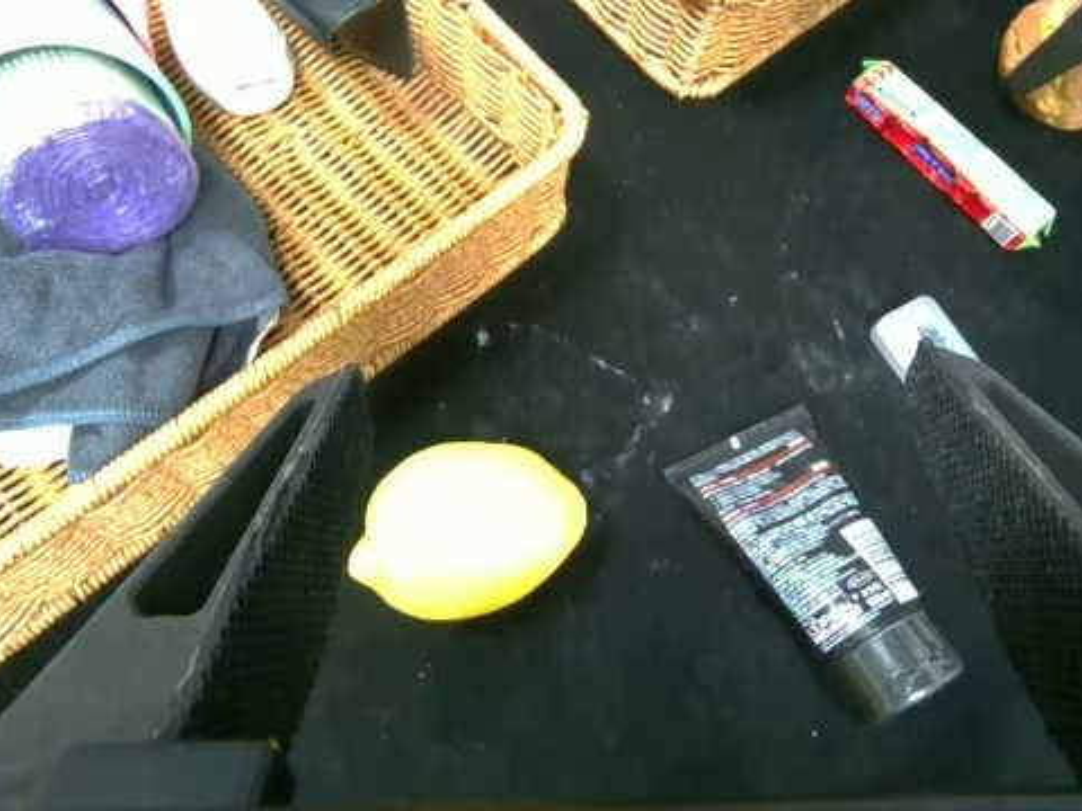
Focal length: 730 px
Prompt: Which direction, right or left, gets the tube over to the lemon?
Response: left

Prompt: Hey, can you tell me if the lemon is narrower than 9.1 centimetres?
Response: yes

